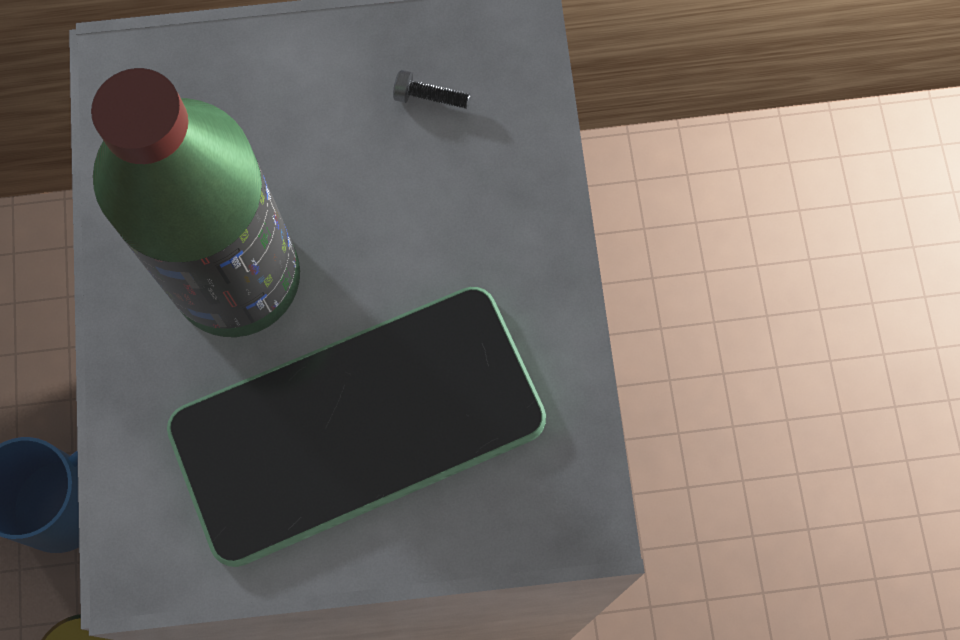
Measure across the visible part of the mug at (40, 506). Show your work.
Actual size ≈ 9.3 cm
Endpoints: (40, 439), (40, 549)
Size in the image = 549 - 439 = 110 px
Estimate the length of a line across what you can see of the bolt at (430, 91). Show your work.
Actual size ≈ 3.7 cm
Endpoints: (394, 84), (469, 99)
Size in the image = √((469 - 394)² + (99 - 84)²) = 76 px
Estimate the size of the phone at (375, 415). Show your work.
Actual size ≈ 15.8 cm
Endpoints: (190, 495), (518, 354)
Size in the image = √((518 - 190)² + (495 - 354)²) = 357 px
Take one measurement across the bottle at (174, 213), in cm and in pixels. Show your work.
Actual size ≈ 5.8 cm
Endpoints: (130, 247), (252, 153)
Size in the image = √((252 - 130)² + (247 - 153)²) = 154 px
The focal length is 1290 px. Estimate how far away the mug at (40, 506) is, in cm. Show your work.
Depth = focal length × actual size / size in the image = 1290 × 9.3 / 110 = 109.1 cm
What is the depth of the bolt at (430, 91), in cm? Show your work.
Depth = focal length × actual size / size in the image = 1290 × 3.7 / 76 = 62.8 cm
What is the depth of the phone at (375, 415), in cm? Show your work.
Depth = focal length × actual size / size in the image = 1290 × 15.8 / 357 = 57.1 cm
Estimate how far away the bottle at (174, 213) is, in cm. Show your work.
Depth = focal length × actual size / size in the image = 1290 × 5.8 / 154 = 48.6 cm
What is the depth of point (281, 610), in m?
0.561
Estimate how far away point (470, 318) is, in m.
0.590
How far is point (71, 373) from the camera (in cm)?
120.5
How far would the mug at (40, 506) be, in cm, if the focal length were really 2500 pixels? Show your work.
Depth = focal length × actual size / size in the image = 2500 × 9.3 / 110 = 211.4 cm
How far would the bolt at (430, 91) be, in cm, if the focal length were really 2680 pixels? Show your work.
Depth = focal length × actual size / size in the image = 2680 × 3.7 / 76 = 130.5 cm
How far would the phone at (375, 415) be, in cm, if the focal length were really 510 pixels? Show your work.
Depth = focal length × actual size / size in the image = 510 × 15.8 / 357 = 22.6 cm
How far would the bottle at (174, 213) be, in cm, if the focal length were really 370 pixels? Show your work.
Depth = focal length × actual size / size in the image = 370 × 5.8 / 154 = 13.9 cm
